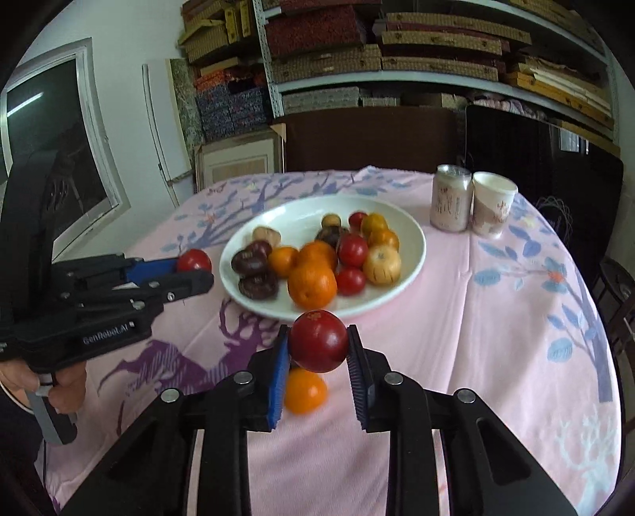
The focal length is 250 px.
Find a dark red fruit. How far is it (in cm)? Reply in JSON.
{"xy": [318, 341], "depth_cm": 10.8}
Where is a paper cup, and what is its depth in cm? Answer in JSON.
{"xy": [491, 205], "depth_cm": 26.9}
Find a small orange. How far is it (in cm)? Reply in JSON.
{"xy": [304, 391], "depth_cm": 15.9}
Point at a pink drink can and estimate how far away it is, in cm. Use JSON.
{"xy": [451, 199], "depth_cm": 30.0}
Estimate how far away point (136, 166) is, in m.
1.00
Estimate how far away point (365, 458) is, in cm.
13.7
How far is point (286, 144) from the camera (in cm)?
113.0
